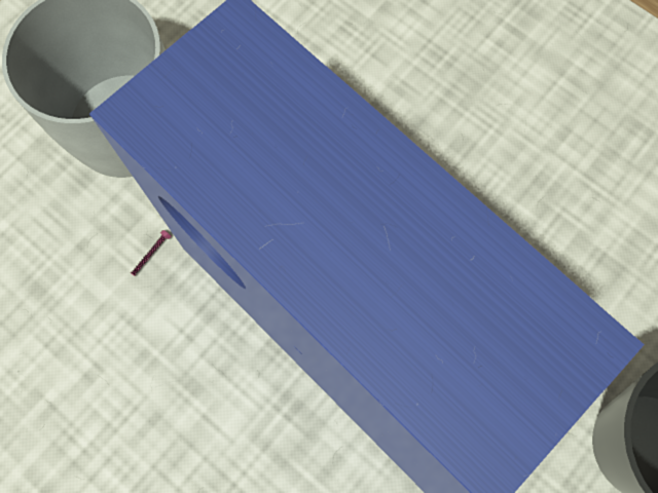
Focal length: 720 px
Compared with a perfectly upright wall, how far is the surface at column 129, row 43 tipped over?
Approx. 4 deg

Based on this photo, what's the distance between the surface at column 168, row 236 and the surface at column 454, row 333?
Approx. 0.24 meters

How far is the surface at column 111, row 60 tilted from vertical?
Approx. 7 deg

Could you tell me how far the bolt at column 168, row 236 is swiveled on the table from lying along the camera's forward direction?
Approx. 37 deg

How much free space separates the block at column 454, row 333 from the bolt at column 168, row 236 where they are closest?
Approx. 0.01 meters

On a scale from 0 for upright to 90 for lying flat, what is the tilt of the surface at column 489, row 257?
Approx. 90 deg

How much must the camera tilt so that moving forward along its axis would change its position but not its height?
Approx. 73 deg

